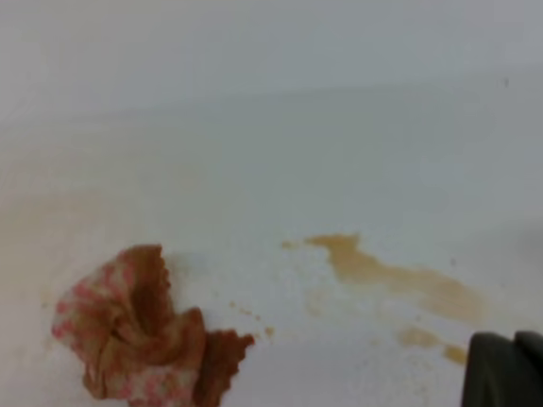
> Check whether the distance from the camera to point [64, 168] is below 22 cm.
No
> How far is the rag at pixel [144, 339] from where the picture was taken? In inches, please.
It's 12.7 in away.
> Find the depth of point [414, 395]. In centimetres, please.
Close to 29.2 cm.
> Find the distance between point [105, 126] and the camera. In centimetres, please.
Maybe 55.0 cm.
